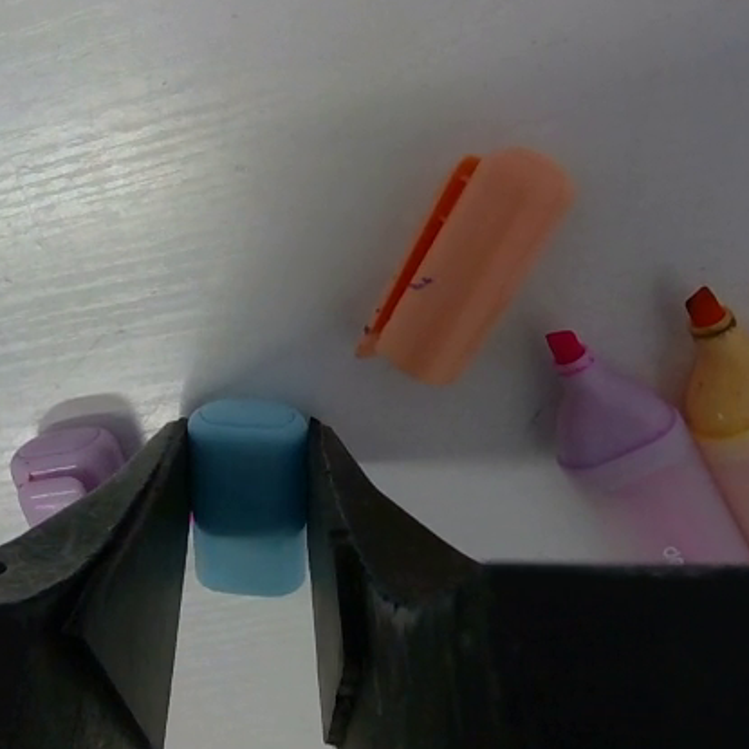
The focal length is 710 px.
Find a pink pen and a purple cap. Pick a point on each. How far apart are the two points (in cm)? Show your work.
Pink pen: at (627, 446), depth ≈ 13.1 cm
Purple cap: at (62, 464), depth ≈ 14.2 cm
Gap in the image plane ≈ 10.8 cm
Depth gap = 14.2 − 13.1 = 1.1 cm
Total distance = √(gap in the image plane² + depth gap²) = √(10.8² + 1.1²) = 10.9 cm
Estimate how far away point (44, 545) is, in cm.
8.4
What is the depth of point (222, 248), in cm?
13.5
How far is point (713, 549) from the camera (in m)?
0.14
